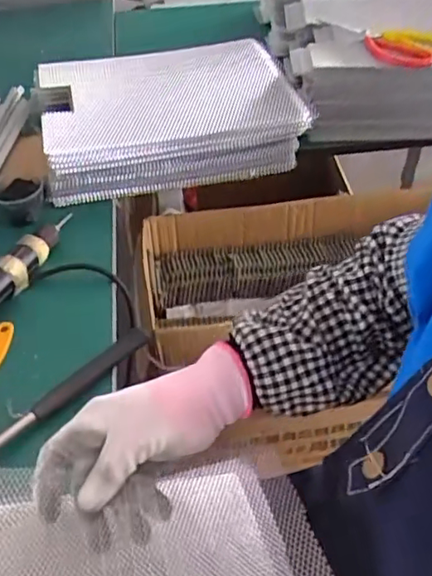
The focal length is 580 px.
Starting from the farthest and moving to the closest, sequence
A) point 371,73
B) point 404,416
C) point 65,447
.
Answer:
point 371,73 > point 65,447 > point 404,416

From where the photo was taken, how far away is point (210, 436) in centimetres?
45.2

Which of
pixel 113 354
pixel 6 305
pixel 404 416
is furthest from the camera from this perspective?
pixel 6 305

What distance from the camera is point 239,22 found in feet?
3.679

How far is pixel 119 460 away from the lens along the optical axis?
415 mm

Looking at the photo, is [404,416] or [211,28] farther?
[211,28]

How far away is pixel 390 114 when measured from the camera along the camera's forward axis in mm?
762

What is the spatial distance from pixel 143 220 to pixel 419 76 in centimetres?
43.7

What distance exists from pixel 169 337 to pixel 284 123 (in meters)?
0.310

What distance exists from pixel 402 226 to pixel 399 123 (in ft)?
1.202

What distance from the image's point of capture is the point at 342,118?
77.0 centimetres

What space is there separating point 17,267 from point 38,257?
0.126ft

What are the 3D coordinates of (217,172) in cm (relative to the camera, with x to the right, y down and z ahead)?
(0.2, -15.2, 75.7)

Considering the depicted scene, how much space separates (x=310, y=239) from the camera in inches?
36.69

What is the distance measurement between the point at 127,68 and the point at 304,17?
0.308 metres

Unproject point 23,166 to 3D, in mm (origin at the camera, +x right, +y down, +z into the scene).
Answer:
(-245, -155, 726)

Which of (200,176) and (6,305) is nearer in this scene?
(6,305)

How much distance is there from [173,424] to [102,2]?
3.261 ft

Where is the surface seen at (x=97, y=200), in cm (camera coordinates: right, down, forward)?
(-15.6, -11.4, 75.1)

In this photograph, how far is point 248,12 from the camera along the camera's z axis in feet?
3.601

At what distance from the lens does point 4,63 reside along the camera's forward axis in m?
1.212

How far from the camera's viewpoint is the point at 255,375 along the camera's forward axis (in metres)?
0.445

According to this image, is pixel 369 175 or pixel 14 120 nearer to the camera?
pixel 14 120
